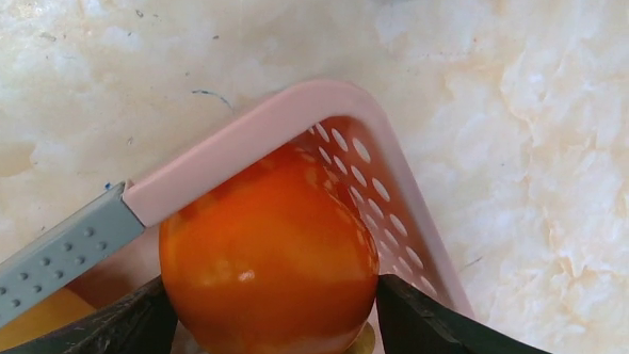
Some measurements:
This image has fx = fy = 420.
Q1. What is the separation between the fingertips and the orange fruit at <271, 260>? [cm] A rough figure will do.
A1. 4

